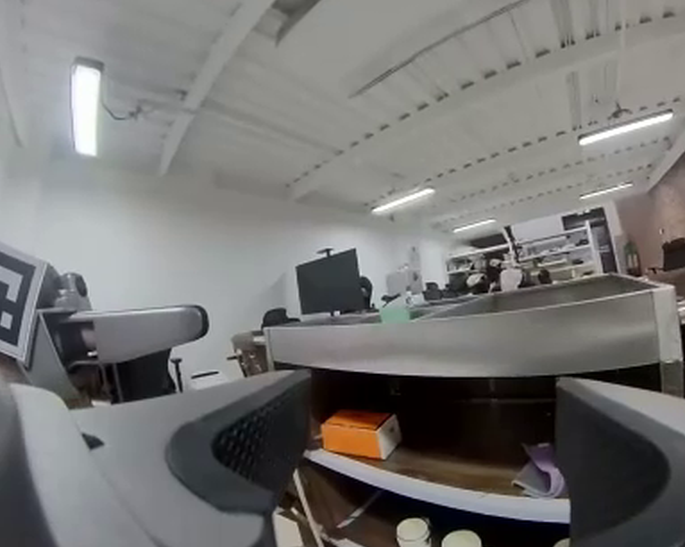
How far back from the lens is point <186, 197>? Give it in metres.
3.259 metres

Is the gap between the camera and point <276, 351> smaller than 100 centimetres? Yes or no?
yes

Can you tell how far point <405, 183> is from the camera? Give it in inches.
176.0 inches

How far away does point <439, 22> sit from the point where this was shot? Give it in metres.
1.126 metres

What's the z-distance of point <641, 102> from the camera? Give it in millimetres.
1626 millimetres

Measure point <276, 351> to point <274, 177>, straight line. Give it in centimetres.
374.2 centimetres

